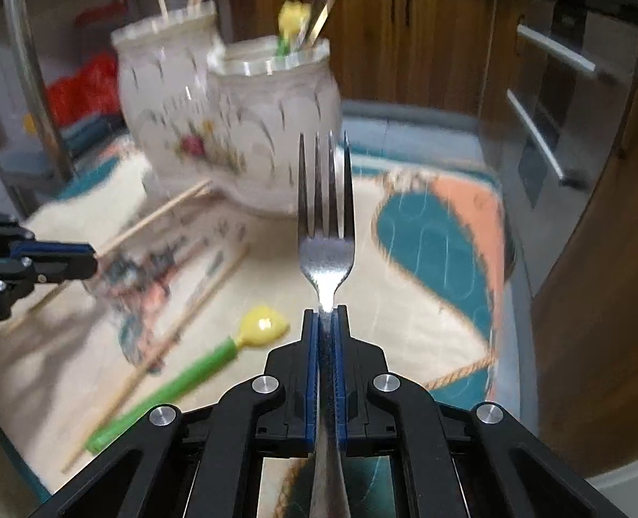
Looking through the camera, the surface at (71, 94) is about 18.2 in away.
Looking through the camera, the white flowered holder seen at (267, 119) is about 7.0 in away.
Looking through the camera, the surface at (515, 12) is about 28.0 in away.
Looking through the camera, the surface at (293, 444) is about 2.8 in away.
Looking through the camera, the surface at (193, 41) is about 6.9 in away.
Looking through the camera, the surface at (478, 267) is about 8.0 in away.
